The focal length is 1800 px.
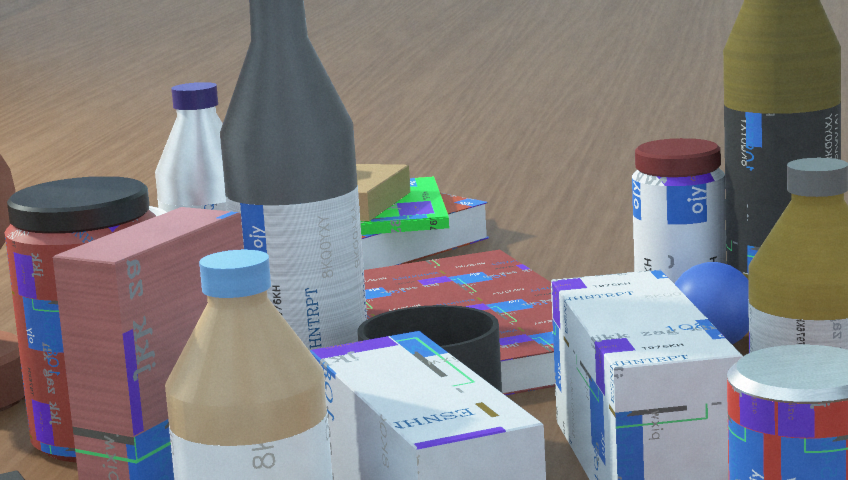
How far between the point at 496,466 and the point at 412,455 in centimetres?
3.9

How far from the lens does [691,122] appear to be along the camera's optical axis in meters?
1.877

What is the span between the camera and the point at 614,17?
8.636 feet

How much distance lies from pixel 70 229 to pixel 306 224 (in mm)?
133

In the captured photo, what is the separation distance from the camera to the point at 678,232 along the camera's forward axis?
3.963 ft

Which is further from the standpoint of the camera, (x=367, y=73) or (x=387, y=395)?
(x=367, y=73)

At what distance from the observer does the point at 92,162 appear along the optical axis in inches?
73.27

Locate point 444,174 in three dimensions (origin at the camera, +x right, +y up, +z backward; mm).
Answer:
(20, 62, -1712)

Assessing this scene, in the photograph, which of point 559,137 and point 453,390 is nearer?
point 453,390

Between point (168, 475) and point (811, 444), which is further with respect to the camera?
point (168, 475)

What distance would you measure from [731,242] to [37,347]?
1.530ft

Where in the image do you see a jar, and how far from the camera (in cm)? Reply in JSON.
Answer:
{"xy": [678, 205], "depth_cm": 120.3}

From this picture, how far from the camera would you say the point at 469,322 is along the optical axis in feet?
3.345

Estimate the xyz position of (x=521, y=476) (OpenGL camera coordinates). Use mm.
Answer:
(44, -106, -803)

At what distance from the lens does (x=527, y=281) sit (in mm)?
1268

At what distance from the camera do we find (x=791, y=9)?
1.150 meters

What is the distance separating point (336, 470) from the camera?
35.68 inches

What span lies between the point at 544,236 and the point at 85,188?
51.7 cm
